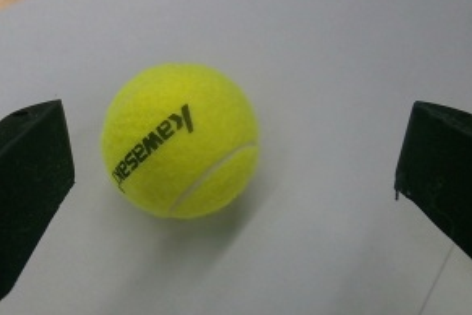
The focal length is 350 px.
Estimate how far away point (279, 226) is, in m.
0.17
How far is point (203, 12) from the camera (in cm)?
24.5
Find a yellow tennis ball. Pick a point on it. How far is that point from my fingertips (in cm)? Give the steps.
Where the fingertips would meet: at (227, 130), depth ≈ 10.8 cm
Yellow tennis ball: at (180, 125), depth ≈ 12.0 cm
Forward = object depth − fingertip depth = 12.0 − 10.8 = 1.2 cm
Right of the fingertips ≈ -1.5 cm
Down from the fingertips ≈ -0.2 cm
Distance = √(forward² + right² + down²) = √(1.2² + (-1.5)² + (-0.2)²) = 1.9 cm
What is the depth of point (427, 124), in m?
0.08
